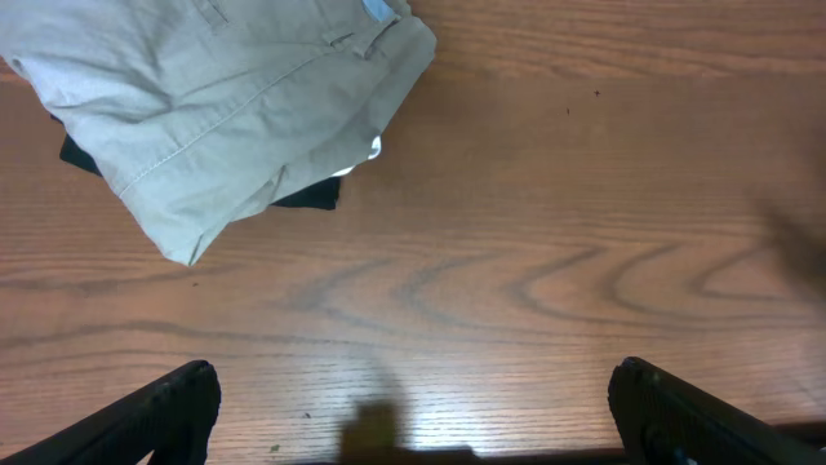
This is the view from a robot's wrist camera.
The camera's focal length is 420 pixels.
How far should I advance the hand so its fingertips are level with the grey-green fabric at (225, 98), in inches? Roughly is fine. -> 9 inches
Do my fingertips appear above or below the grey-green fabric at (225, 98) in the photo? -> below
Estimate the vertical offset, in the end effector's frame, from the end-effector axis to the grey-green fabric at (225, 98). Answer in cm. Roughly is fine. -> 3 centimeters up
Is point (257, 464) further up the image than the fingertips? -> no
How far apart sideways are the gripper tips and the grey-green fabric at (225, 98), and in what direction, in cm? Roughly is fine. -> 13 centimeters to the left
